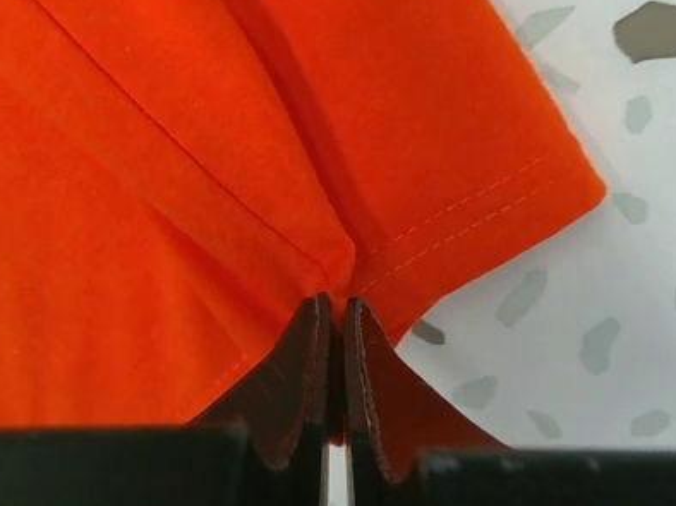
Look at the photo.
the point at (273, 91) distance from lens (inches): 6
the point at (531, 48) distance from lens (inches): 6
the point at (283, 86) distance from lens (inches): 7
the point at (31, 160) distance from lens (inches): 7
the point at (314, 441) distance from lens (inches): 3
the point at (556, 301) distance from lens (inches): 7
